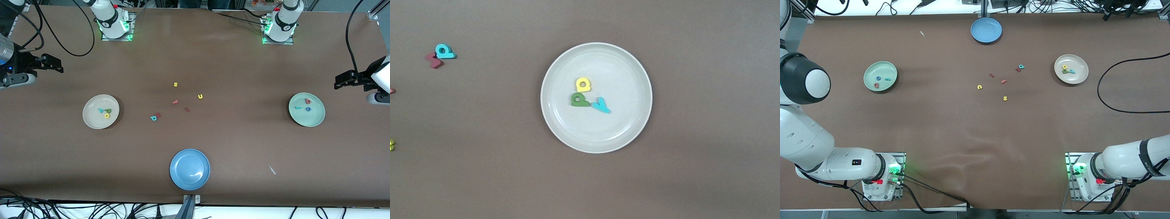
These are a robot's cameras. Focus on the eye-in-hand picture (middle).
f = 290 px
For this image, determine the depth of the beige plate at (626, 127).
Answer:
55.0 centimeters
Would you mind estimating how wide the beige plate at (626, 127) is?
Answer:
19.9 centimeters
